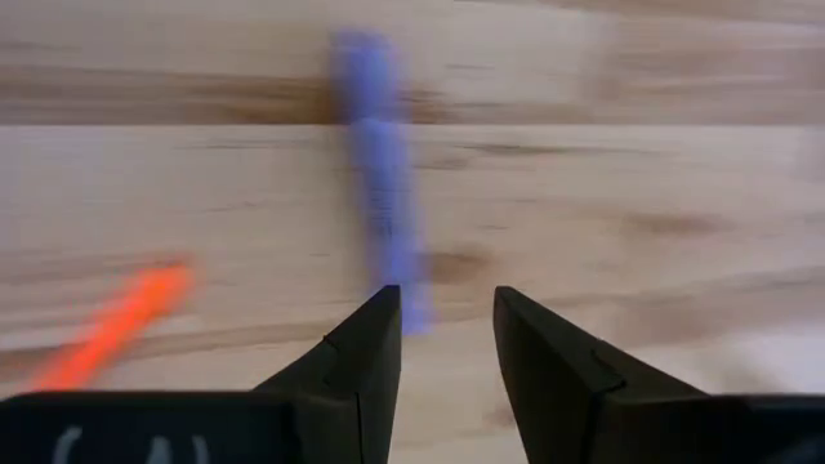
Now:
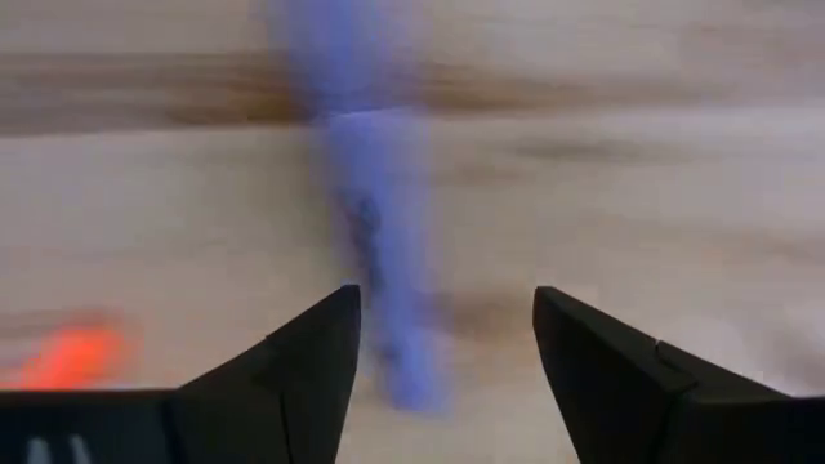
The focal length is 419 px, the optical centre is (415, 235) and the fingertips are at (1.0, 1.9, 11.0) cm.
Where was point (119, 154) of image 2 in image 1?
[194, 139]
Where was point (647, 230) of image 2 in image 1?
[555, 205]
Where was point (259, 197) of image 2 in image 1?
[294, 172]
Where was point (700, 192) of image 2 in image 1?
[587, 181]
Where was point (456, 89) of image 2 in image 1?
[426, 106]
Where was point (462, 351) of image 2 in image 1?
[437, 290]
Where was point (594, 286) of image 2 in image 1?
[522, 244]
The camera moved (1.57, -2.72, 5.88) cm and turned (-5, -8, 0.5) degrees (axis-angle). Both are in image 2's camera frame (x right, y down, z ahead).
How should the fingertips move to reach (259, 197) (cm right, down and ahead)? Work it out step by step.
Same point in image 1: (294, 172)
Lens distortion: small
With the camera's turn undone = (294, 172) rotated by (5, 8, -0.5) degrees = (353, 137)
Parallax in x = 353 − 259 = 94 px
Pixels from centre = 353 − 415 = -62 px
Depth = (focal length × move right − pixels from centre × move ahead) ÷ parallax = (419 × 1.57 − (-62) × 5.88) ÷ 94 = (657.83 − (-364.56)) ÷ 94 = 1022.39 ÷ 94 = 10.9 cm
Right of the camera = (x − centre x) × depth ÷ focal length = (259 − 415) × 10.9 ÷ 419 = -4.1 cm
Down from the camera = (y − centre y) × depth ÷ focal length = (197 − 235) × 10.9 ÷ 419 = -1.0 cm
Offset = (right, down, depth) − fingertips = (-4.1, -1.0, 10.9) − (1.0, 1.9, 11.0) = (-5.1, -2.9, -0.1) cm
Is that point where the fingertips would close? no
